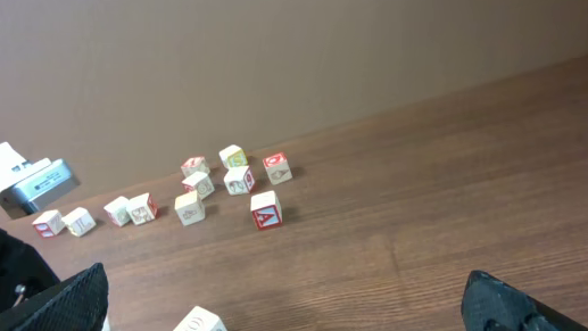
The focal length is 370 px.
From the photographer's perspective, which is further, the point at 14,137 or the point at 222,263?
the point at 14,137

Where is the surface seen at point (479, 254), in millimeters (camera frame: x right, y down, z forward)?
(157, 75, 317)

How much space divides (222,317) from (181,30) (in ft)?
1.359

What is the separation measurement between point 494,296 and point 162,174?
639 mm

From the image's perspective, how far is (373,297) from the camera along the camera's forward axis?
30.9cm

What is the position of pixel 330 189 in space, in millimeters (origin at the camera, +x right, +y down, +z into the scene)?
(45, 30, 467)

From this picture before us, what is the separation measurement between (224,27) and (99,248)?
36.2 cm

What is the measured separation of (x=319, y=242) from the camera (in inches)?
15.19

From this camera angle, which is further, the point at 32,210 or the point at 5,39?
the point at 5,39

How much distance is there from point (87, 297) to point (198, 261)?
1.128 feet

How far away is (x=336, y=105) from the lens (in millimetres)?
612

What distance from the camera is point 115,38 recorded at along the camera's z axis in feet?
1.786

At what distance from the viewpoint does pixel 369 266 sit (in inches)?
13.36

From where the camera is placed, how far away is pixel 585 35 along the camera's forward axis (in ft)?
1.879

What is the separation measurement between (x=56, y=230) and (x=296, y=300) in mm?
453

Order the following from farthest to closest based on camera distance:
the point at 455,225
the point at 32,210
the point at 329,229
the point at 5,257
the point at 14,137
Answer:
the point at 14,137 > the point at 329,229 > the point at 455,225 > the point at 32,210 > the point at 5,257

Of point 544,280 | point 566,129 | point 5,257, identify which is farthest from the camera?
point 566,129

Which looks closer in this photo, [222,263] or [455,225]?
[455,225]

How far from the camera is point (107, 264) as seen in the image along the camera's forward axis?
461 mm

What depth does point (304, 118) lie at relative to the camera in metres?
0.621

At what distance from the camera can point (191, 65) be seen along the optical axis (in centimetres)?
57.1

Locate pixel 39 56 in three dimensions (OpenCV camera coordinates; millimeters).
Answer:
(-395, -169, 552)

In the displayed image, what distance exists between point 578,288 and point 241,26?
494mm
